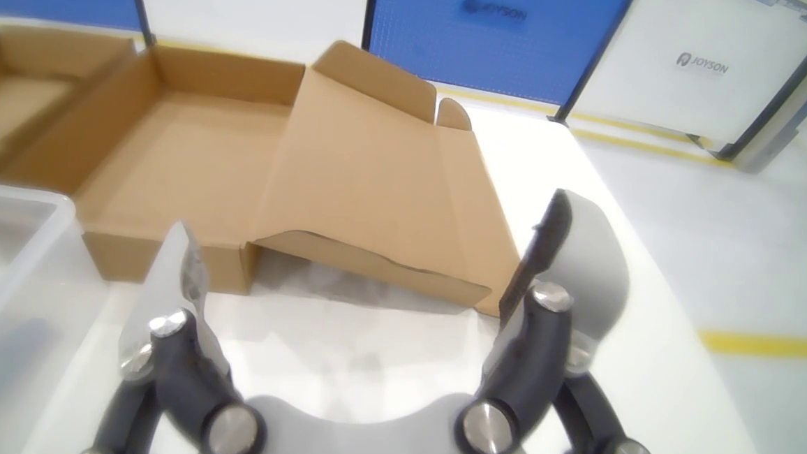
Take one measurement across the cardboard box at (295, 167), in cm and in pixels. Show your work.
Actual size ≈ 49.1 cm
Edges: (32, 146), (491, 184)
Apparent size = √((491 - 32)² + (184 - 146)²) = 461 px
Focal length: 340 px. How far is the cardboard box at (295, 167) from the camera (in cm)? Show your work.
Distance = focal length × actual size / apparent size = 340 × 49.1 / 461 = 36.2 cm
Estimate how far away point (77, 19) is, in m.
2.241
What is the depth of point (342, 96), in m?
0.448
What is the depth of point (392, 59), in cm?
227.9
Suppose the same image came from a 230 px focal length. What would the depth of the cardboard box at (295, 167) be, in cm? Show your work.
Distance = focal length × actual size / apparent size = 230 × 49.1 / 461 = 24.5 cm
